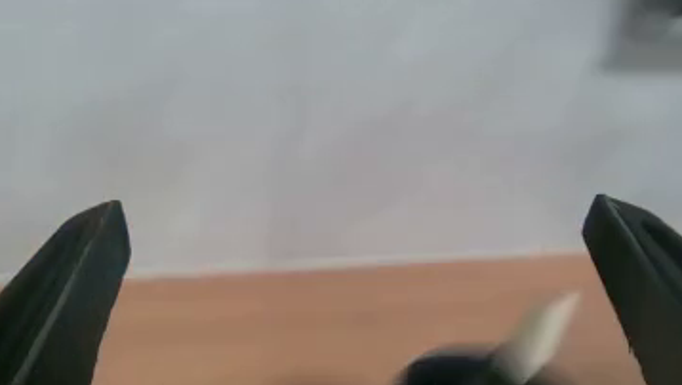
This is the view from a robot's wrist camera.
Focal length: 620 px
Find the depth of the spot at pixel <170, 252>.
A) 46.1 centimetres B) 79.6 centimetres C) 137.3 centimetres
B
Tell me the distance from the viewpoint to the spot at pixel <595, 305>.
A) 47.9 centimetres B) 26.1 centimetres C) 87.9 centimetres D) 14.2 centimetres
C
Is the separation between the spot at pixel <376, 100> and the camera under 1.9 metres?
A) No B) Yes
B
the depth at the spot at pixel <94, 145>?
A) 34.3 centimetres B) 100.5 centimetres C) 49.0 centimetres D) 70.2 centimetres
D
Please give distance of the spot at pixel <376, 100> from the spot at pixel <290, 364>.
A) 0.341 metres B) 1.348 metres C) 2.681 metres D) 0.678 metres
A
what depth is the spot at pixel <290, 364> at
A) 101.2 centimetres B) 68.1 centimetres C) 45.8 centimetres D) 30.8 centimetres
B
